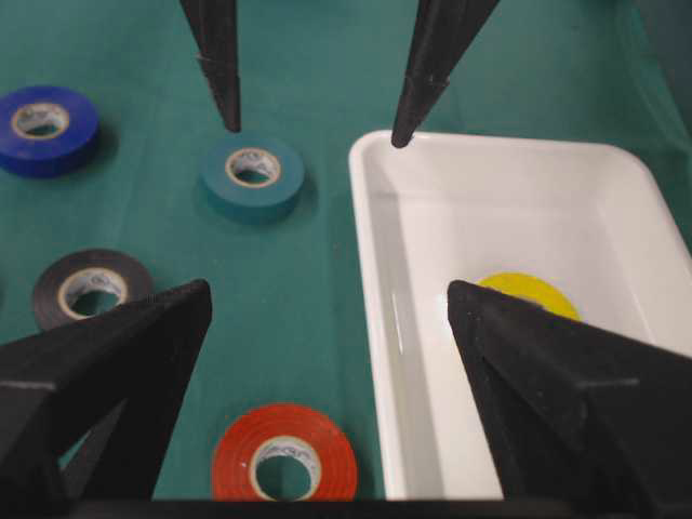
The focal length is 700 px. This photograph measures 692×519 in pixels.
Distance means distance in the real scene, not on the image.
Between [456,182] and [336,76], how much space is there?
0.144m

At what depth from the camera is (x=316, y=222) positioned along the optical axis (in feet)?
1.554

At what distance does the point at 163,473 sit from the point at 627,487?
0.317m

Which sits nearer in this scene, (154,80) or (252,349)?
(252,349)

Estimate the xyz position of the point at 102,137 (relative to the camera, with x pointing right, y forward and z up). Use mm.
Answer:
(-166, 488, 91)

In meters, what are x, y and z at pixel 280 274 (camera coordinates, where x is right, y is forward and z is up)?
(-0.038, 0.444, -0.003)

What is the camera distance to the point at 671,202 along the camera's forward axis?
543mm

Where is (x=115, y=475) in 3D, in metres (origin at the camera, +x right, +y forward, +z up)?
(-0.038, 0.117, -0.034)

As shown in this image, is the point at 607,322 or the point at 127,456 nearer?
the point at 127,456

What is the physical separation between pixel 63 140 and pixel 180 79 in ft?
0.376

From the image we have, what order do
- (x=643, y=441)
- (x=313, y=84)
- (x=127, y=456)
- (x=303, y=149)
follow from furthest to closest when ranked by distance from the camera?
(x=313, y=84) > (x=303, y=149) > (x=127, y=456) > (x=643, y=441)

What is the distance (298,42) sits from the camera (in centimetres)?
58.7

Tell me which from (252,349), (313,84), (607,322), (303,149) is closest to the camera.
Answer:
(252,349)

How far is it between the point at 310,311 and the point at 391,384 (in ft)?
0.280

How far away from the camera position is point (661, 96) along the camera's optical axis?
625mm

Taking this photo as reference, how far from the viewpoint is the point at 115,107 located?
50.7 cm

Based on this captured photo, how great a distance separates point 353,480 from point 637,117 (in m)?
0.422

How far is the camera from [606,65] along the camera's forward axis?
64.1 centimetres

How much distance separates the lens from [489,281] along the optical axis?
1.451 ft

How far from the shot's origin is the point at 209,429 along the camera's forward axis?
377mm

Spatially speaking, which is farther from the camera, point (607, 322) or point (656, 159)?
point (656, 159)

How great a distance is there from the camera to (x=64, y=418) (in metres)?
0.089

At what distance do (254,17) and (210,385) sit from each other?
346 mm
